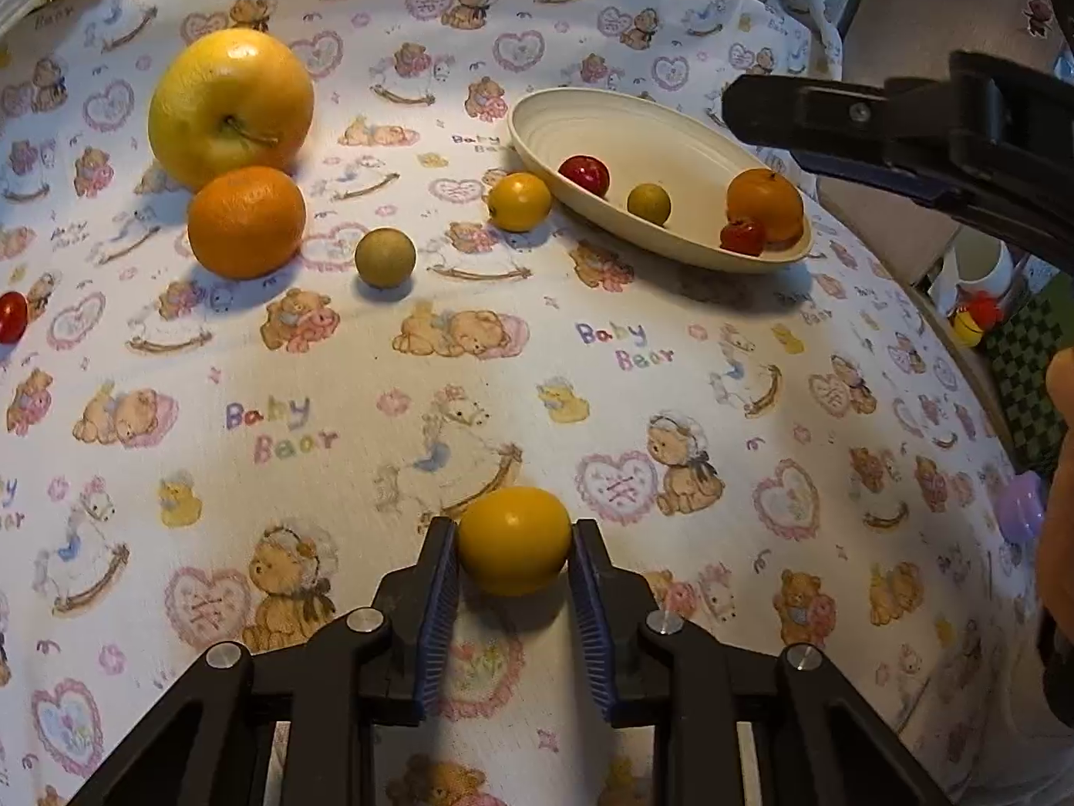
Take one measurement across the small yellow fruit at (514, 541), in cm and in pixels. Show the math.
Real span ≈ 2.7 cm
Edge pixels: (514, 486), (514, 596)
Span in the image = 596 − 486 = 110 px
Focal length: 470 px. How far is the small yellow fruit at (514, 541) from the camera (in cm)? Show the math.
Distance = focal length × real span ÷ span in the image = 470 × 2.7 ÷ 110 = 11.5 cm
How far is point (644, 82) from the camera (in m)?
0.29
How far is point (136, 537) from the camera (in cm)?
11.0
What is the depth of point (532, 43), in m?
0.24
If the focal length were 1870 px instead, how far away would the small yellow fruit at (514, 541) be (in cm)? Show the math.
Distance = focal length × real span ÷ span in the image = 1870 × 2.7 ÷ 110 = 45.9 cm
